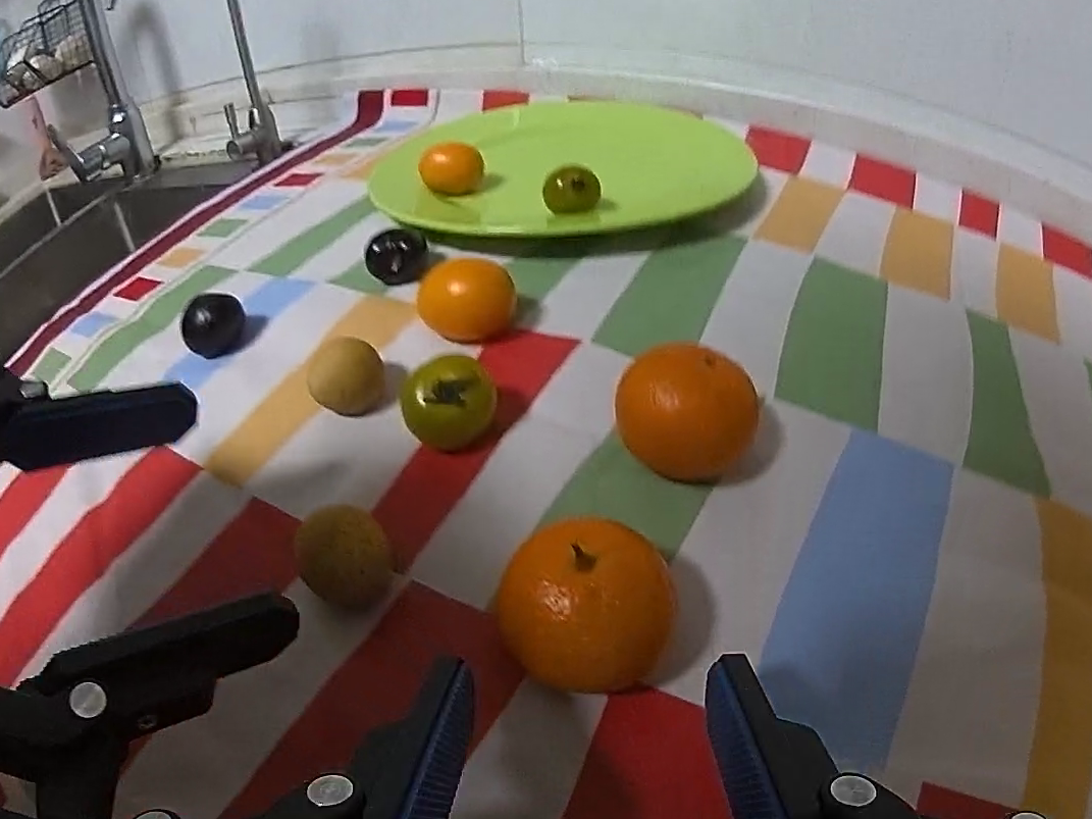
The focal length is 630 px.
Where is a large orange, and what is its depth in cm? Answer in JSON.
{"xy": [585, 605], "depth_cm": 12.5}
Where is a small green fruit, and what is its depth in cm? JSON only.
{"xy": [572, 188], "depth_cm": 26.7}
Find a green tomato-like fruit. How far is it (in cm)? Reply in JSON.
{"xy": [446, 403], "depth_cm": 17.8}
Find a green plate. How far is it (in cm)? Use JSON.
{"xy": [661, 154], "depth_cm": 33.6}
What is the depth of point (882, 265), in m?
0.270
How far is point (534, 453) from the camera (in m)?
0.192
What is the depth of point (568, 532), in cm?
13.4
